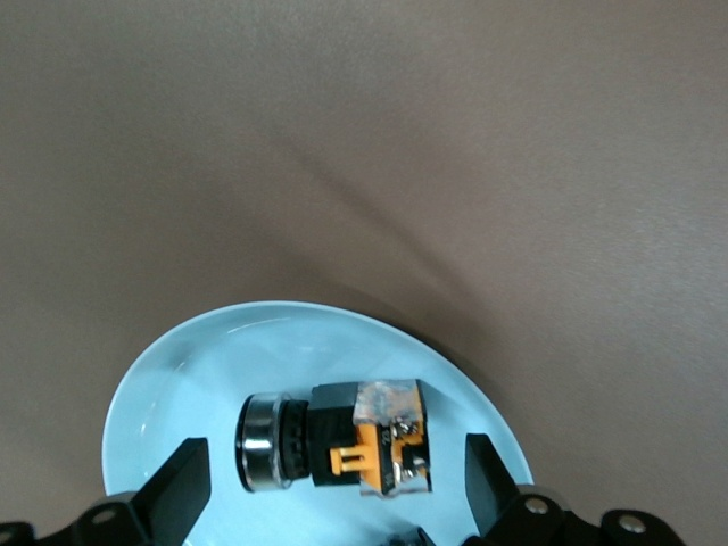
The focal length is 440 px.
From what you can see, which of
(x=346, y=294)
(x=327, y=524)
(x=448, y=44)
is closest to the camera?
(x=448, y=44)

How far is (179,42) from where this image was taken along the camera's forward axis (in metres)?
0.159

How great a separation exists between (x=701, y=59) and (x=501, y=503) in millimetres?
143

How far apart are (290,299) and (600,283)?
11.6 cm

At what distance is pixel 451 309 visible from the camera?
16.7 centimetres

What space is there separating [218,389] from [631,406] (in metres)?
0.167

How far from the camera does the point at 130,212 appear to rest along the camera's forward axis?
180 millimetres

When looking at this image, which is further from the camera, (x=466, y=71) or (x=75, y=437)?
(x=75, y=437)

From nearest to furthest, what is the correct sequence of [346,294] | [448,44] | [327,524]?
[448,44] → [346,294] → [327,524]

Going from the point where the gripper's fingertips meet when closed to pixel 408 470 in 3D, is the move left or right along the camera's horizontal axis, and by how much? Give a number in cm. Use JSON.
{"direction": "right", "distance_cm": 2.4}

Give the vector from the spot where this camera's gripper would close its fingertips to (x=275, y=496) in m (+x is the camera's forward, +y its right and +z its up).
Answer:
(0.038, -0.032, -0.039)

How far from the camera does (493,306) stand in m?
0.164

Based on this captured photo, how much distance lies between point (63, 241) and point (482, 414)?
190 millimetres

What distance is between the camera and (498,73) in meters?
0.144

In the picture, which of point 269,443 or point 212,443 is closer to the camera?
point 269,443

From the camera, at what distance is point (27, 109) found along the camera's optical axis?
176mm

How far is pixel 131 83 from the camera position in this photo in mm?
166

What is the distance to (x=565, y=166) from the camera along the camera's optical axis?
0.147 meters

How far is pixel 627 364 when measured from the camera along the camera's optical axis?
16.0cm

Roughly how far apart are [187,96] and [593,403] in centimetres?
19.2

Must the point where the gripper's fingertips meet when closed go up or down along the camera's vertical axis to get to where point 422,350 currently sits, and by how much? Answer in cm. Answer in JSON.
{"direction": "up", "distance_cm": 3.5}

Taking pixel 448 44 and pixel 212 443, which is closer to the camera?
pixel 448 44

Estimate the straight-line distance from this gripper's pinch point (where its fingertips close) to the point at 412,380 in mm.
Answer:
36

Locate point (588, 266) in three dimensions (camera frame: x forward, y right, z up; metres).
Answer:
(0.154, 0.078, 0.004)

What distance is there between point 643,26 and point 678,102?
0.026m

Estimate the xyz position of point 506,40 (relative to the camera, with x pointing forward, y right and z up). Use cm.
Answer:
(14.1, 4.5, 7.6)

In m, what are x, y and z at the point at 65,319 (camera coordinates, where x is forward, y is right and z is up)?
(0.199, -0.138, -0.019)
